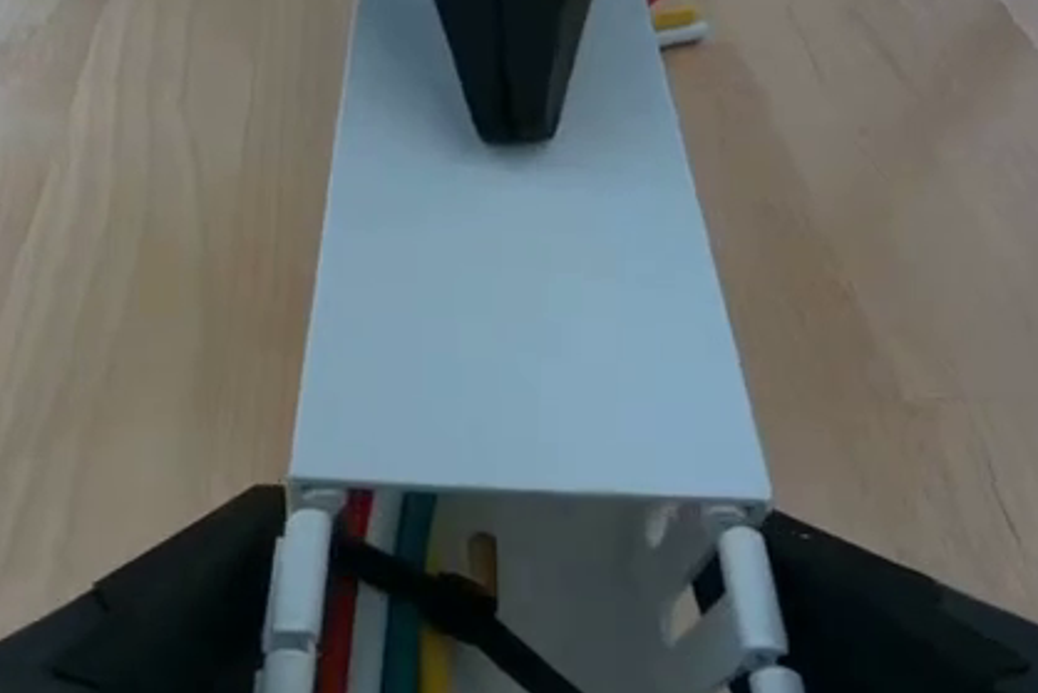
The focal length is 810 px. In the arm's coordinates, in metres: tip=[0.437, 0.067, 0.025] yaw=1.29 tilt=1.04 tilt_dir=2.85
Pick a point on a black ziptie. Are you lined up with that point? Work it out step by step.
Black ziptie: at (480, 634)
Spot straight below the gripper: (496, 521)
Offset right in the picture: about -0.002 m
Offset up in the picture: about -0.009 m
Picture right, in the arm's axes = (cos(yaw), sin(yaw)) = (cos(1.29), sin(1.29)) = (0.277, 0.961)
Picture up, in the arm's axes = (-sin(yaw), cos(yaw)) = (-0.961, 0.277)
Move = offset right * picture right + offset up * picture up = -0.002 * (0.277, 0.961) + (-0.009) * (-0.961, 0.277) = (0.008, -0.004) m
Target = tip + move = (0.437, 0.067) + (0.008, -0.004) = (0.445, 0.063) m
Distance to move = sqrt(0.008^2 + (-0.004)^2) = 0.009 m
Lined up (within 0.02 m)? 0.009 < 0.02, so yes
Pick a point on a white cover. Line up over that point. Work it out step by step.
White cover: at (522, 299)
Spot straight below the gripper: (496, 521)
Offset right in the picture: about 0.001 m
Offset up in the picture: about 0.017 m
Picture right, in the arm's axes = (cos(yaw), sin(yaw)) = (cos(1.29), sin(1.29)) = (0.277, 0.961)
Picture up, in the arm's axes = (-sin(yaw), cos(yaw)) = (-0.961, 0.277)
Move = offset right * picture right + offset up * picture up = 0.001 * (0.277, 0.961) + 0.017 * (-0.961, 0.277) = (-0.016, 0.006) m
Target = tip + move = (0.437, 0.067) + (-0.016, 0.006) = (0.421, 0.073) m
Distance to move = sqrt((-0.016)^2 + 0.006^2) = 0.017 m
Lined up before moving (within 0.02 m)? 0.017 < 0.02, so yes
